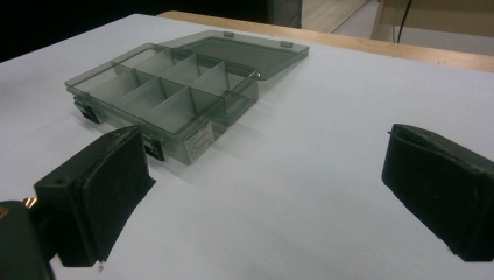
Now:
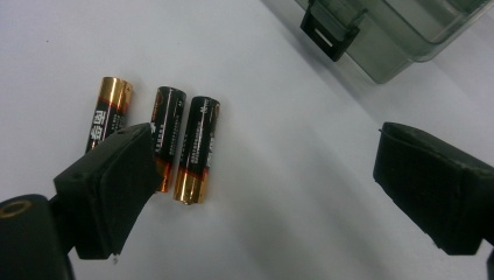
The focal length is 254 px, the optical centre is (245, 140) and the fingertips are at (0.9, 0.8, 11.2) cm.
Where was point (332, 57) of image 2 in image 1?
[159, 159]
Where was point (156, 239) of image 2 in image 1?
out of view
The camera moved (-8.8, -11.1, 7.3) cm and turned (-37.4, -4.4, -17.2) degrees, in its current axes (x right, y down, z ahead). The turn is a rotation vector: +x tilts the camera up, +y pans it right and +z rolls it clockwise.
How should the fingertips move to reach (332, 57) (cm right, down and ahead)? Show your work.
In image 1: (159, 159)
Lens distortion: small
Corrected for the turn = (159, 159) rotated by (37.4, 4.4, 17.2) degrees = (191, -53)
Shift in x = 191 - 332 = -141 px
Pixels from centre = 191 - 245 = -54 px
Depth = (focal length * move right - pixels from centre * move ahead) / shift = (254 * (-8.8) - (-54) * 7.3) / (-141) = (-2235.2 - (-394.2)) / (-141) = -1841 / (-141) = 13.1 cm
Right of the camera = (x - centre x) * depth / focal length = (332 - 245) * 13.1 / 254 = 4.5 cm
Down from the camera = (y - centre y) * depth / focal length = (57 - 140) * 13.1 / 254 = -4.3 cm
From the fingertips = (right, down, depth) - fingertips = (4.5, -4.3, 13.1) - (0.9, 0.8, 11.2) = (3.6, -5.1, 1.9) cm
Is that point where the fingertips would close? no
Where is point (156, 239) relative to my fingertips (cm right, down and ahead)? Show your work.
In image 1: out of view, so can't triangulate
Depth by eye: about 12.0 cm
Right of the camera = (x - centre x) * depth / focal length = (156 - 245) * 12.0 / 254 = -4.2 cm
Down from the camera = (y - centre y) * depth / focal length = (239 - 140) * 12.0 / 254 = 4.7 cm
From the fingertips = (right, down, depth) - fingertips = (-4.2, 4.7, 12.0) - (0.9, 0.8, 11.2) = (-5.1, 3.9, 0.8) cm
Is that point where the fingertips would close? no
